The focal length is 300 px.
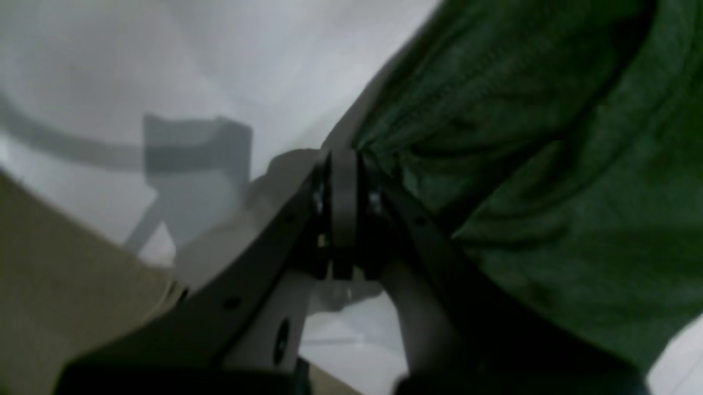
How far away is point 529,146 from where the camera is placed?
131 mm

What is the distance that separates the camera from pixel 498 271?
5.66 inches

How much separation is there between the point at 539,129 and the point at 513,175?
22 mm

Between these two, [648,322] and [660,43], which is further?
[648,322]

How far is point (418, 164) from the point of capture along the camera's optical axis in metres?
0.129

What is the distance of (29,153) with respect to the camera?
4.90 inches

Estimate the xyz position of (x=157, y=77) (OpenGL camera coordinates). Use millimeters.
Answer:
(-78, 49, -120)

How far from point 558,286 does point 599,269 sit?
0.070 ft

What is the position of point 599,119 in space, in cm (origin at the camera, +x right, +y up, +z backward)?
(10.4, 3.3, -12.5)

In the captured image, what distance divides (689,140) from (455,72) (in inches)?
4.42

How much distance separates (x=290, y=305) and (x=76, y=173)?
0.123 metres

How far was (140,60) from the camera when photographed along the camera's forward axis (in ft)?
0.387

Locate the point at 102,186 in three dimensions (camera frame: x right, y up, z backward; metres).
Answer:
(-0.109, 0.005, -0.131)

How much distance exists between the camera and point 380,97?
127 mm

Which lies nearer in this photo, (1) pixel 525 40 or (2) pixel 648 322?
(1) pixel 525 40

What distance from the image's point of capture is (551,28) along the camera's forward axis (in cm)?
11.9

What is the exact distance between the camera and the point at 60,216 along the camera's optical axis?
133mm

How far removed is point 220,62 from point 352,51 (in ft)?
0.175

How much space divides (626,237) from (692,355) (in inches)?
4.69

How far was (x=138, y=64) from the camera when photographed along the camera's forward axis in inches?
4.65
